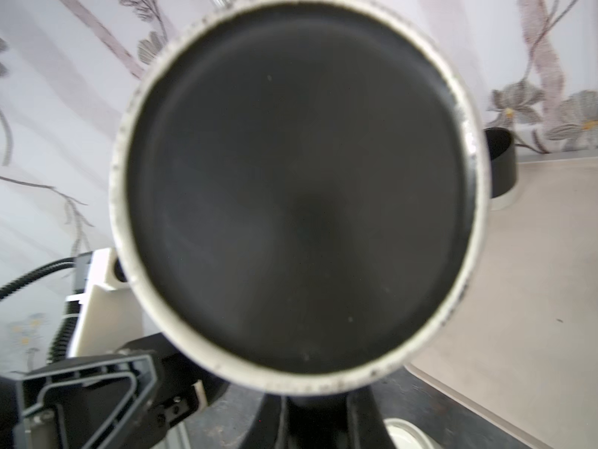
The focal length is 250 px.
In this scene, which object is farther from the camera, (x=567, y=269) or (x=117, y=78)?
(x=117, y=78)

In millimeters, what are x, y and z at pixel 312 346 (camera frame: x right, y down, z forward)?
(4, 30, 68)

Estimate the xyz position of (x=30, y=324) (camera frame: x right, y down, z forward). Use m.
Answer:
(-0.492, 0.172, 0.515)

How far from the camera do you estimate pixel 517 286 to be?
0.31 metres

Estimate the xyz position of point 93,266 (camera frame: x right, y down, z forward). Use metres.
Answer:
(-0.157, 0.030, 0.210)

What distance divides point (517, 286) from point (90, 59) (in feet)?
2.67

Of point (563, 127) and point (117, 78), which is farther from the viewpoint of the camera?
point (117, 78)

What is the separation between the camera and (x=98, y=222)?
1.804 ft

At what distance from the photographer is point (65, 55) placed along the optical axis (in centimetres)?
49.7

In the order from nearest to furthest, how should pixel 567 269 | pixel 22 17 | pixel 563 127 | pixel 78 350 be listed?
1. pixel 78 350
2. pixel 567 269
3. pixel 563 127
4. pixel 22 17

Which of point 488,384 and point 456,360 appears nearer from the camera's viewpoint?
point 488,384

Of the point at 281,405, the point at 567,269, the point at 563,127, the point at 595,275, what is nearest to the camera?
the point at 281,405

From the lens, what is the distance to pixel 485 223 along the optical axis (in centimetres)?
6.5

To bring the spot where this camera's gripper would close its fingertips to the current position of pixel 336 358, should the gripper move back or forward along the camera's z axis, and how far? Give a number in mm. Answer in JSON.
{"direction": "back", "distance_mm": 30}

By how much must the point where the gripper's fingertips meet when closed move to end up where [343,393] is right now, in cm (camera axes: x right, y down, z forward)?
(0.6, -0.4, -2.5)

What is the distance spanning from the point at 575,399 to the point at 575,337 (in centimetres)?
5.8

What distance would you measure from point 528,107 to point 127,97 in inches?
30.47

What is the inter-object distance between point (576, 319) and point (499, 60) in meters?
0.38

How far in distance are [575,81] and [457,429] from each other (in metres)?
0.49

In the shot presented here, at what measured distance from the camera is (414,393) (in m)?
0.32

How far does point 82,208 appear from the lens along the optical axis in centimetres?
53.4

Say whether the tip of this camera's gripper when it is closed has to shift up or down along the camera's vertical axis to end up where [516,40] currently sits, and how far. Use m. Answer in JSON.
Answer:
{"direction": "up", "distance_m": 0.313}

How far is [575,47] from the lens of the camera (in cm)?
32.0

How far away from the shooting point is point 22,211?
492 millimetres

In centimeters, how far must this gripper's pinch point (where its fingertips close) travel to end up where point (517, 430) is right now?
29.5

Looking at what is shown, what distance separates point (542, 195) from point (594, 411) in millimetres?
271

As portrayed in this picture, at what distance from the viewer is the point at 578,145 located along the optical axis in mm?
389
